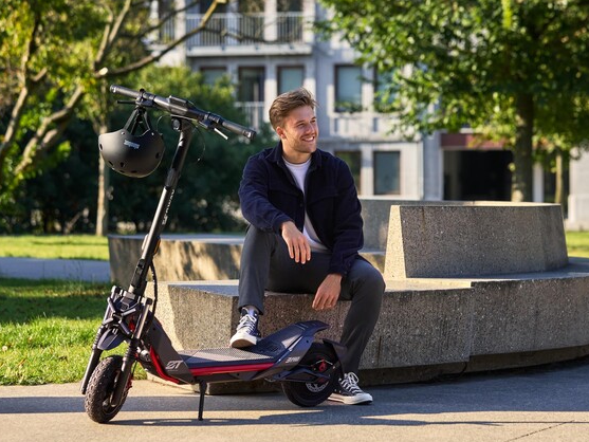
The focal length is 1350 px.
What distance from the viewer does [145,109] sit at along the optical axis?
21.4 ft

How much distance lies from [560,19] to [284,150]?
691 inches

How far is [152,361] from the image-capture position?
642 centimetres

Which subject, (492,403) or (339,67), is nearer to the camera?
(492,403)

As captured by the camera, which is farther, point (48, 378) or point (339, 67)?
point (339, 67)

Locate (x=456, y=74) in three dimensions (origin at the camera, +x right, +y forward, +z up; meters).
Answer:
(3.00, 24.99, 2.71)

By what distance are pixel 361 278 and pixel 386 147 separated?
4338 centimetres

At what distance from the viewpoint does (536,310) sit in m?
8.48

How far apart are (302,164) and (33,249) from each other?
1857cm

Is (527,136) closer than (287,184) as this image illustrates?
No

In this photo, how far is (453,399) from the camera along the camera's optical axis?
7323 mm

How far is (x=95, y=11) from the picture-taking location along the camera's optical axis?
92.2 ft

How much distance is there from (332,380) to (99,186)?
2928 centimetres

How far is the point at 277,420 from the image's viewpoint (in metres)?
6.56

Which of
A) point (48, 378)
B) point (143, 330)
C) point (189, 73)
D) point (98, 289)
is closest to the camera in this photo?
point (143, 330)

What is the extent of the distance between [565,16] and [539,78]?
121 centimetres

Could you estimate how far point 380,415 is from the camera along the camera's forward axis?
6731mm

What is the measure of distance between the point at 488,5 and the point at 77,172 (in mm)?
16495

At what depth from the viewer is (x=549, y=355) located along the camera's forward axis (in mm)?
8993

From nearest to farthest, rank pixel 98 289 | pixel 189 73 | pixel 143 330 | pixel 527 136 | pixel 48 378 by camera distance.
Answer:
pixel 143 330, pixel 48 378, pixel 98 289, pixel 527 136, pixel 189 73

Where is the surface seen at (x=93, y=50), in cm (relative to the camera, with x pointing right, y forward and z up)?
(-394, 2662, 335)

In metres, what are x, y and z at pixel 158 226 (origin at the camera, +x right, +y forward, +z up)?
(-0.65, 6.44, -0.03)

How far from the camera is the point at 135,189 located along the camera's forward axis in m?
37.9
